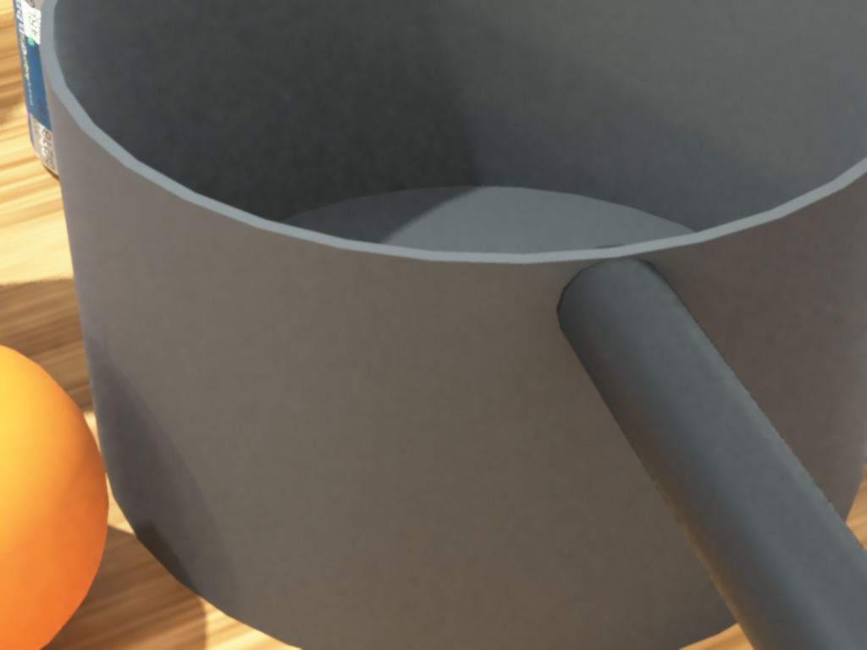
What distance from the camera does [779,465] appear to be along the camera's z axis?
332mm

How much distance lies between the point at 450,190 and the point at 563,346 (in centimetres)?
21.1

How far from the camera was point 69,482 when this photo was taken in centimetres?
44.4

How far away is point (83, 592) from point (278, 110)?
175mm

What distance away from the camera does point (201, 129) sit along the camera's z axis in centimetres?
56.9

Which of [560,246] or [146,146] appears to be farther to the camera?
[560,246]

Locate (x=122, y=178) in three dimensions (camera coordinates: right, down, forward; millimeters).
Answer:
(-62, -29, 429)

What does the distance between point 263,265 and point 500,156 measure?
0.211 metres

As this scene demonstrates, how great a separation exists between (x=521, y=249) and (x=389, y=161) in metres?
0.048

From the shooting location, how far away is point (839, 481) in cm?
49.2

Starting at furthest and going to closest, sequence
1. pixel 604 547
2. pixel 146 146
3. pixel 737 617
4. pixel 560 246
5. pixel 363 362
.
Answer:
1. pixel 560 246
2. pixel 146 146
3. pixel 604 547
4. pixel 363 362
5. pixel 737 617

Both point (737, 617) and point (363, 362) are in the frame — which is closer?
point (737, 617)

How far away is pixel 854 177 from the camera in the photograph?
0.423m

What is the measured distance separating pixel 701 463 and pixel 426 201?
285 mm

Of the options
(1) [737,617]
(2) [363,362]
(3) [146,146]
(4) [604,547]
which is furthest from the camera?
(3) [146,146]

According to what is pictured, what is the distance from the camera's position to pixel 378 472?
0.437 m

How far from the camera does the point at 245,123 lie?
1.905ft

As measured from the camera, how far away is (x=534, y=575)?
1.481 ft

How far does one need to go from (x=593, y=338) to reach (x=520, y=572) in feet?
0.269

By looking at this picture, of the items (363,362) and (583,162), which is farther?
(583,162)

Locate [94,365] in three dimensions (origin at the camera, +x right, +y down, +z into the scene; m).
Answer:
(-0.078, 0.009, 0.493)

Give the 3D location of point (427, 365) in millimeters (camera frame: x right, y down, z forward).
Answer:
(-1, 8, 416)

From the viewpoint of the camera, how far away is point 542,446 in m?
0.429
